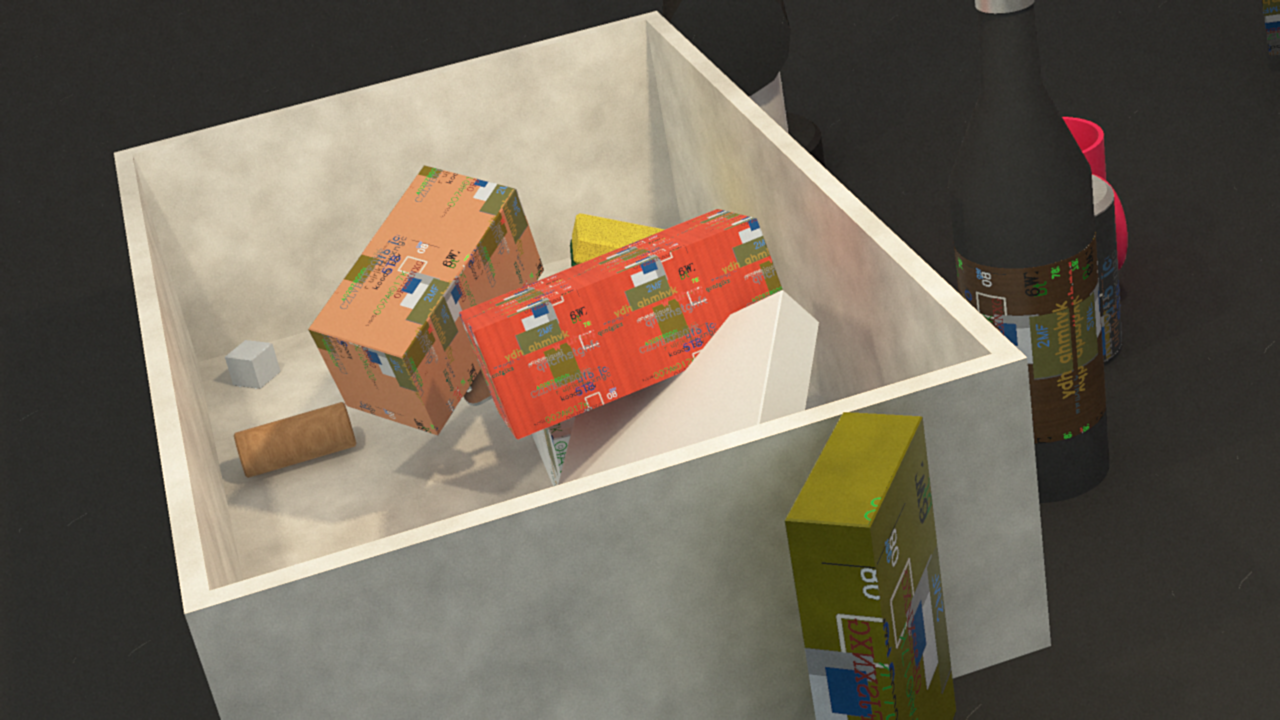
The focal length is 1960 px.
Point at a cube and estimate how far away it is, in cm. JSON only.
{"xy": [252, 364], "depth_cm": 137.4}
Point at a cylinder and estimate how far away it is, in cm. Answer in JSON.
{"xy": [294, 439], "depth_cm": 126.6}
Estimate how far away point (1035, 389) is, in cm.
107.4
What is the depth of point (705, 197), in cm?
140.0
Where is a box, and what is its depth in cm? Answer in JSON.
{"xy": [421, 296], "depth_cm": 114.3}
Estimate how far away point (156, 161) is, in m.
1.365
